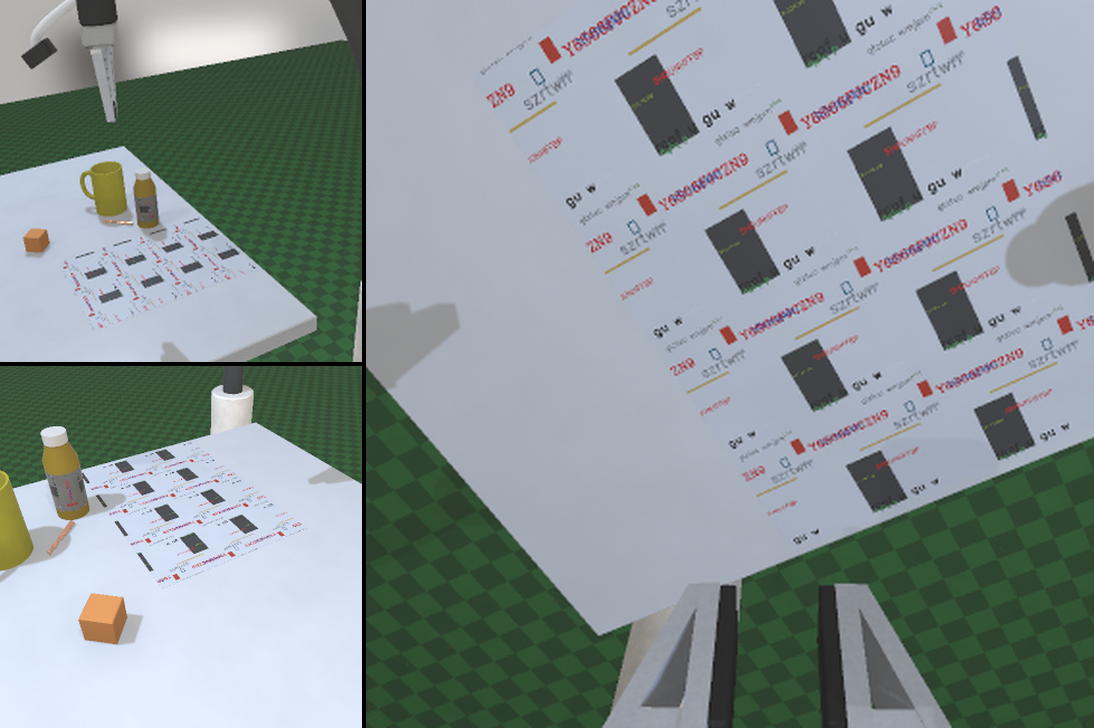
Determine whether point 477,614 is positioned at a distance of less than 4 meters from the camera.
(a) No
(b) Yes
Answer: (b) Yes
Is the gap between the camera and point 900,481 smaller than 0.8 meters?
(a) Yes
(b) No
Answer: (a) Yes
What's the z-distance of point 889,101 from the camera?
(a) 0.741 meters
(b) 0.358 meters
Answer: (b) 0.358 meters
What's the camera's distance to point 449,108?
(a) 0.259 meters
(b) 0.179 meters
(c) 0.539 meters
(d) 0.374 meters
Answer: (d) 0.374 meters
Depth to point 574,246, please.
(a) 0.819 meters
(b) 0.397 meters
(c) 0.093 meters
(d) 0.192 meters
Answer: (b) 0.397 meters
